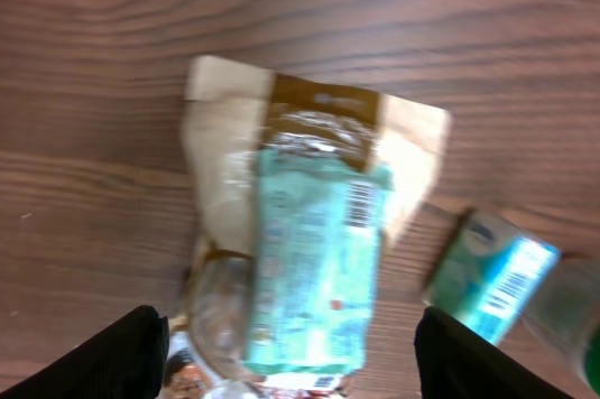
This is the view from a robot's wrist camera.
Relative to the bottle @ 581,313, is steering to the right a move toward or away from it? Toward.
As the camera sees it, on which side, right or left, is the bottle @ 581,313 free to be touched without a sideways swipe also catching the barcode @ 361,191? Right.
